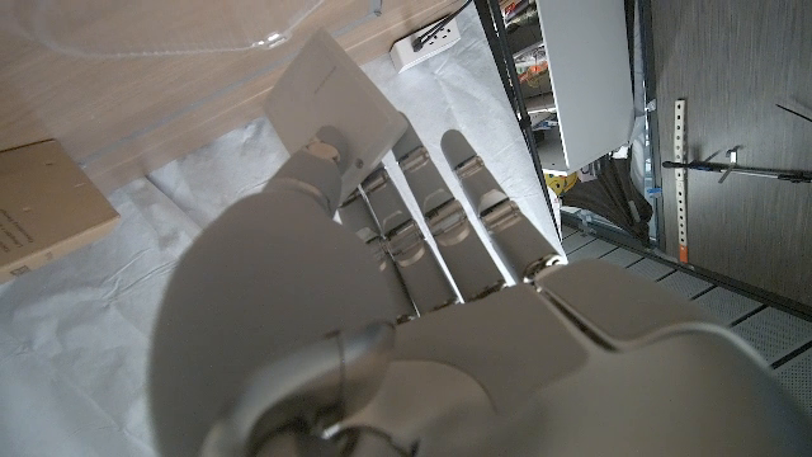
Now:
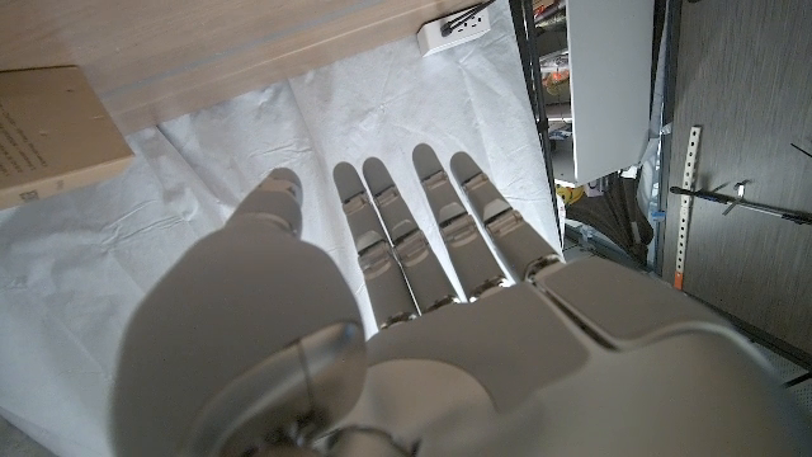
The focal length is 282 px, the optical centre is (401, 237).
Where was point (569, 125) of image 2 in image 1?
[553, 114]
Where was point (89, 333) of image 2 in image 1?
[98, 388]
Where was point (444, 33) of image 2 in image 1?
[416, 48]
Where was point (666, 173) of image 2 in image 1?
[657, 149]
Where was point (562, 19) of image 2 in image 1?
[534, 13]
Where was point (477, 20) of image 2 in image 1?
[447, 31]
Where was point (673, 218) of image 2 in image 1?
[669, 193]
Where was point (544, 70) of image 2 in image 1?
[523, 65]
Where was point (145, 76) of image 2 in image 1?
[125, 135]
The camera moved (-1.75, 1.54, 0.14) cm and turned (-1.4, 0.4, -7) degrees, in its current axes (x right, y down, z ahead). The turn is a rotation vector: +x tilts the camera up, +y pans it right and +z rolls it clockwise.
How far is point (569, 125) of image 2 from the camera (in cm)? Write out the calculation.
Same point in image 1: (553, 114)
Lens distortion: small, but non-square pixels can throw off triangulation
Depth by eye ≈ 179.2 cm
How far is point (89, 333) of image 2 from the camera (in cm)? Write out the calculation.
Same point in image 1: (98, 388)
Lens distortion: small, but non-square pixels can throw off triangulation
Depth by eye ≈ 76.5 cm
